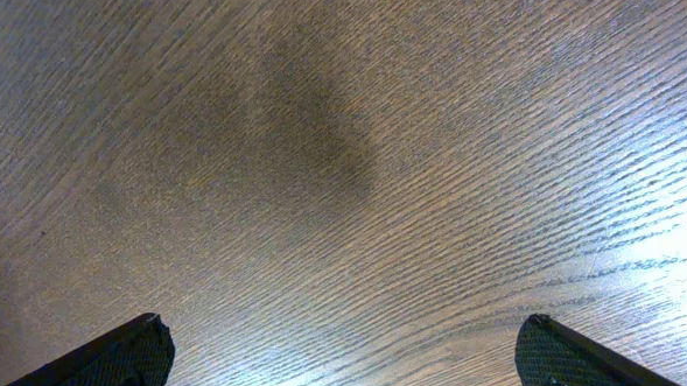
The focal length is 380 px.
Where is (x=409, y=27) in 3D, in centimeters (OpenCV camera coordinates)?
(2.4, -6.1, 13.8)

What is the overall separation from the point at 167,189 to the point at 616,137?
190 mm

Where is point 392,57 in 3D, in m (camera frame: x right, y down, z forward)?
(0.018, -0.051, 0.143)

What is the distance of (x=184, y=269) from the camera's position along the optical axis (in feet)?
0.638

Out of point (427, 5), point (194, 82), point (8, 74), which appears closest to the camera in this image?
point (427, 5)

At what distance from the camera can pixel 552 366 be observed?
0.263 feet

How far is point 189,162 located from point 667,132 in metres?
0.189

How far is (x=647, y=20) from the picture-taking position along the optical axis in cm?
12.2

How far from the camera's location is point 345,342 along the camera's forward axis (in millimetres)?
186

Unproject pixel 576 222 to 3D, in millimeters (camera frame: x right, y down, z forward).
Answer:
(90, 11, 146)

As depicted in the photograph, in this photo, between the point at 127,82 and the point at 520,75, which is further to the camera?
the point at 127,82

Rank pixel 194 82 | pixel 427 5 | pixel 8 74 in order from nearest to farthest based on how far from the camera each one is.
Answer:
pixel 427 5 → pixel 194 82 → pixel 8 74

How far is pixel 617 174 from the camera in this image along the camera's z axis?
0.452 feet

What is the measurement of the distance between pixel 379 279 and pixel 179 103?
0.392ft

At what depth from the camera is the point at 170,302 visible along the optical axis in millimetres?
203

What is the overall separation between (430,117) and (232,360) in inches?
6.48

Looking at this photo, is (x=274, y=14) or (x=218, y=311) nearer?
(x=274, y=14)

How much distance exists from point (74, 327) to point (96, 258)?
2.26 inches

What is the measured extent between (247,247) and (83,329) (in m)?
0.132

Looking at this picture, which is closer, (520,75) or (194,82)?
(520,75)

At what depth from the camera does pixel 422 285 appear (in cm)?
16.8

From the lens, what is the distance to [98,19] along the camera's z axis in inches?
6.47

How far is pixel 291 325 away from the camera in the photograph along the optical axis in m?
0.190
